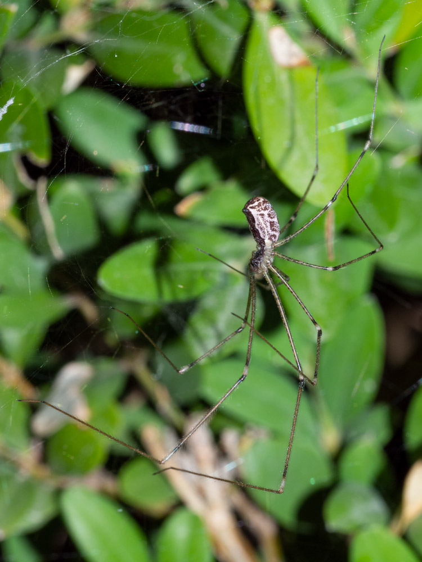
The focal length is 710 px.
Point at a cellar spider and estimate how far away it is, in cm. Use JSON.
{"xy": [261, 269], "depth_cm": 6.7}
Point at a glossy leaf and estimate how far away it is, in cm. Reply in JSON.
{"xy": [291, 118], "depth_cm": 5.8}
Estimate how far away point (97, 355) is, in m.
0.070
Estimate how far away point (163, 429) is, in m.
0.071
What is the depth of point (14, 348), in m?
0.064
